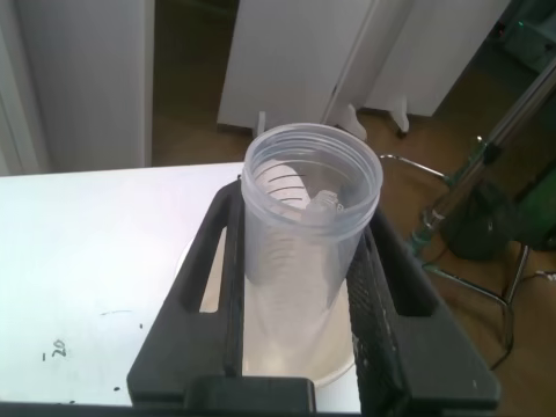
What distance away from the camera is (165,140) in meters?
1.341

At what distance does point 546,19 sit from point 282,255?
3786 millimetres

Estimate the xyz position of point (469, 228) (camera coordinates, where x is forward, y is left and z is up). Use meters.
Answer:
(1.256, -0.628, -0.067)

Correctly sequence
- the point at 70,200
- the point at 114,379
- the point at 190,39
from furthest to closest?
the point at 190,39
the point at 70,200
the point at 114,379

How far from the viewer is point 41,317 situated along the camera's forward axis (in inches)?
7.67

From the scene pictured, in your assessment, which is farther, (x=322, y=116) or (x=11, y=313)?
(x=322, y=116)

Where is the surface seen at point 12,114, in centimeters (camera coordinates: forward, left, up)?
(67.5, 49.5, 17.6)

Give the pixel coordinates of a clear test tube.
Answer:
(307, 226)

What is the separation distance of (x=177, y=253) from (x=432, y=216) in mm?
814

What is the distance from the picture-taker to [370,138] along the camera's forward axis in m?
1.655

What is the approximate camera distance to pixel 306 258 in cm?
9.7

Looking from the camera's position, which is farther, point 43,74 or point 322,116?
point 322,116

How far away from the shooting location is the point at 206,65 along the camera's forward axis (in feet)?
5.682

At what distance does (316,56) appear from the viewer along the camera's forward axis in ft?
4.093

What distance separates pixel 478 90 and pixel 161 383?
268.6 cm

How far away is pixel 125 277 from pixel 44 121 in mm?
928

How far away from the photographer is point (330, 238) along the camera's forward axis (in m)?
0.093

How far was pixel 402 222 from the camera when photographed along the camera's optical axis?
1346mm
